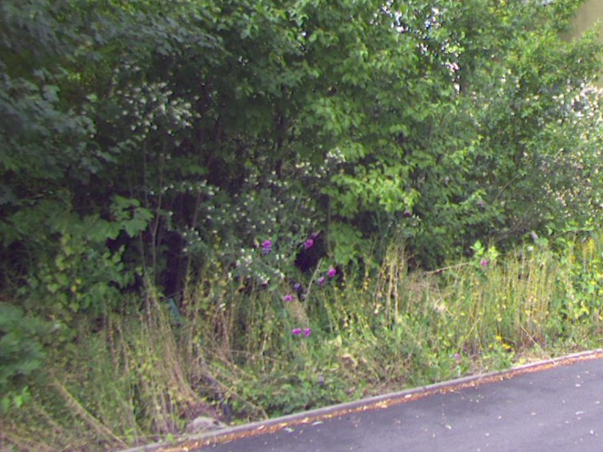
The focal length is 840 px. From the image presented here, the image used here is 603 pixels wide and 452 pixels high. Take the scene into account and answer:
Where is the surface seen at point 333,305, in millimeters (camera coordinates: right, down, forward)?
(258, 592, 6658)

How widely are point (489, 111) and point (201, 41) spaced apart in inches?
158

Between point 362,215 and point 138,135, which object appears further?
point 362,215

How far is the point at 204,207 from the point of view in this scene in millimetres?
7396

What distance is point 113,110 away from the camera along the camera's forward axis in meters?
5.95

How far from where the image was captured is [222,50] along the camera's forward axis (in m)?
6.85

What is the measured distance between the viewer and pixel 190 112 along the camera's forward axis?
6258 millimetres

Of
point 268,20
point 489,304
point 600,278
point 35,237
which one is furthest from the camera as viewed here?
point 600,278

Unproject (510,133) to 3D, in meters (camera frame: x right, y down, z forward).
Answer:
(2.35, -1.00, 9.21)

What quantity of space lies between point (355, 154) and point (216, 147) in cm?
183

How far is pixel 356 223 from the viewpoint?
7.83 meters

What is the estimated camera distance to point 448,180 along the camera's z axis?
842 cm

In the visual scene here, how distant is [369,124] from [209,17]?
68.6 inches

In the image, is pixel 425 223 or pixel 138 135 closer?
pixel 138 135

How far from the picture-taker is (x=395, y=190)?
635cm

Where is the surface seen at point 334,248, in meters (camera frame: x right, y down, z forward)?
(0.26, 0.17, 6.55)

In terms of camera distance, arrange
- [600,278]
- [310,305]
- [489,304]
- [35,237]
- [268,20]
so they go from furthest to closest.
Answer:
[600,278] → [310,305] → [489,304] → [268,20] → [35,237]

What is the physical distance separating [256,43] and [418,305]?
241 centimetres

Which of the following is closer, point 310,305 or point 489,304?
point 489,304

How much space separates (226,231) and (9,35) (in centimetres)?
208

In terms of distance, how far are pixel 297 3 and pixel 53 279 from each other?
8.71ft

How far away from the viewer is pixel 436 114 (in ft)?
25.2

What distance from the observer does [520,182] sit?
28.0 ft
